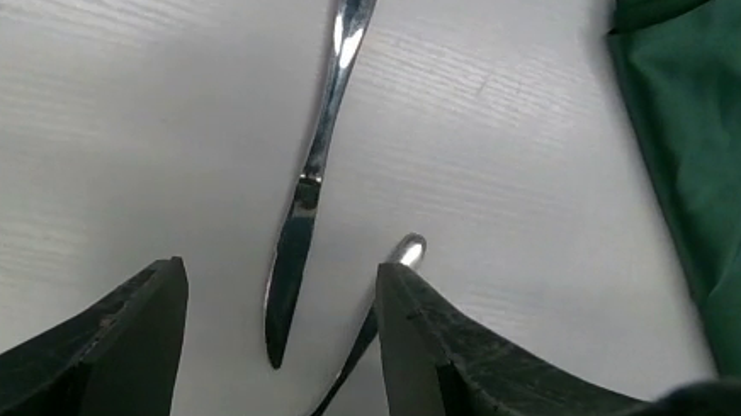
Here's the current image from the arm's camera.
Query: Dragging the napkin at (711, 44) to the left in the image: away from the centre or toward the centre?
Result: toward the centre
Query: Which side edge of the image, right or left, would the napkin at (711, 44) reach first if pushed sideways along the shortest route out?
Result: right
